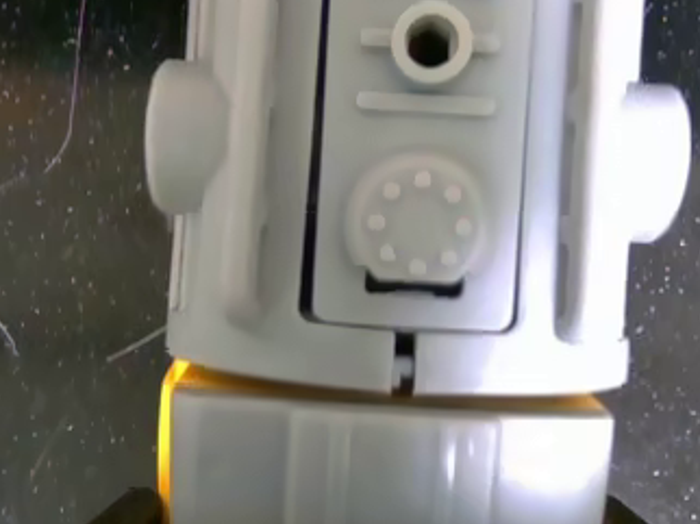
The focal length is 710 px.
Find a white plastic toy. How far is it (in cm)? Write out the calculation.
Location: (398, 259)
Endpoints: (170, 309), (622, 309)
Size in pixels = 622 - 170 = 452 px
True size ≈ 4.7 cm
Depth = focal length * true size / size in pixels = 710 * 4.7 / 452 = 7.4 cm
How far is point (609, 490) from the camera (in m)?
0.125
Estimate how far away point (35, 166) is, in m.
0.131
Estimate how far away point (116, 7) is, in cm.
13.2
